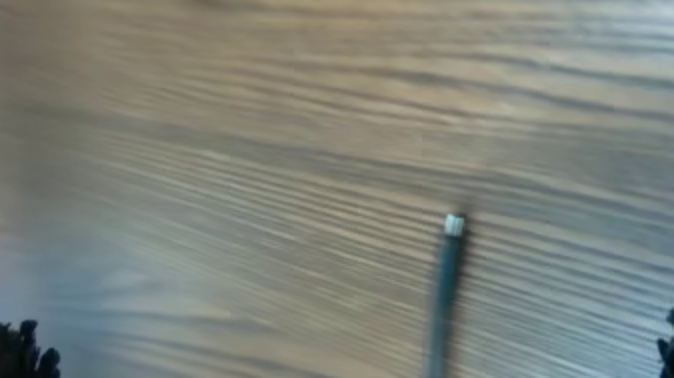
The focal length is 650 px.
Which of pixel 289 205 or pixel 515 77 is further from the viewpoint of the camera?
pixel 289 205

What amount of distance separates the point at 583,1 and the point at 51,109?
334mm

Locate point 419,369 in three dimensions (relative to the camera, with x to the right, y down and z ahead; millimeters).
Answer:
(32, 70, 261)

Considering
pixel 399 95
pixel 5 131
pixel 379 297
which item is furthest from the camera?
pixel 5 131

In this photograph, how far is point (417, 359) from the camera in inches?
10.23

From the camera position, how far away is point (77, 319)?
1.461 ft

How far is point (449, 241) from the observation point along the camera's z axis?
0.775 feet

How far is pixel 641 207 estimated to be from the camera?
190 mm

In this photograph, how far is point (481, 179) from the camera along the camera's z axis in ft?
0.726

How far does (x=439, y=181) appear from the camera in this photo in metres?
0.232

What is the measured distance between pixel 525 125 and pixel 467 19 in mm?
40

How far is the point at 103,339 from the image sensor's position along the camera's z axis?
42.8 cm

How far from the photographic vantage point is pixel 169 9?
1.012 feet

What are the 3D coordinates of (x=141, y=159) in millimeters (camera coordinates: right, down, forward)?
(-106, -17, 353)

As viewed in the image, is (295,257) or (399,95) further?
(295,257)

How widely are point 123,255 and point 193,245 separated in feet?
0.231

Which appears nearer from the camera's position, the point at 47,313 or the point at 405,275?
the point at 405,275

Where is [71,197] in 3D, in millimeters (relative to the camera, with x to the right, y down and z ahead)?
(-167, 4, 414)

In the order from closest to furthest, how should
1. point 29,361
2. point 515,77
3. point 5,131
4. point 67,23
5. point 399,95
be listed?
1. point 29,361
2. point 515,77
3. point 399,95
4. point 67,23
5. point 5,131

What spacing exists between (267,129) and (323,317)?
8.5cm

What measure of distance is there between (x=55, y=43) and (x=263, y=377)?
0.756 ft

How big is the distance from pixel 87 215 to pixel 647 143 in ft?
1.084

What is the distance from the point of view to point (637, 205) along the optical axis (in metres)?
0.190
